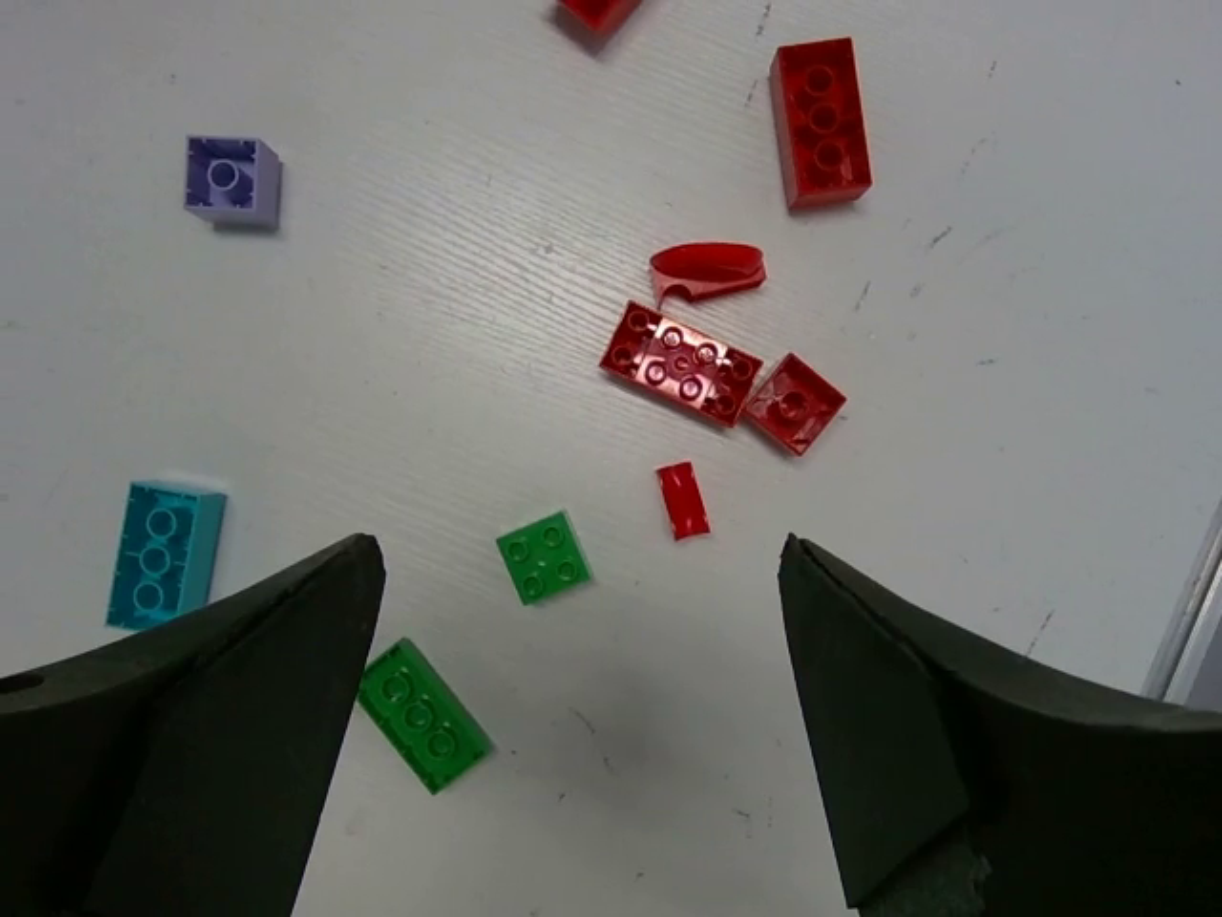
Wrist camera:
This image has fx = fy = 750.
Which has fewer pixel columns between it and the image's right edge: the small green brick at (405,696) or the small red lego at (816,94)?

the small red lego

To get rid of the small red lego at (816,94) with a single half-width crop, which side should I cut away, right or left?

right

